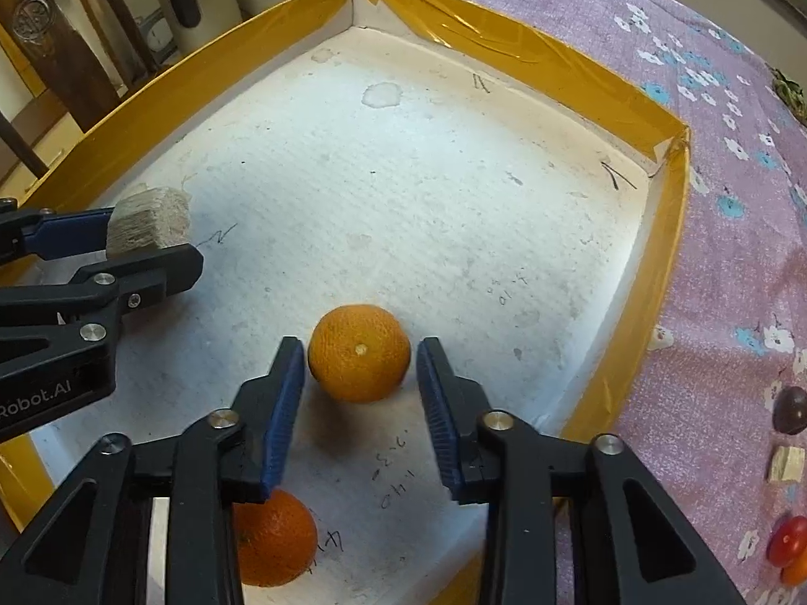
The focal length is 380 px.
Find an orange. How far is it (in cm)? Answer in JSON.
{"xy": [358, 348], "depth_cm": 10.2}
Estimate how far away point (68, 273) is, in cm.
15.5
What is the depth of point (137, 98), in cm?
15.6
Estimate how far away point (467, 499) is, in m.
0.061
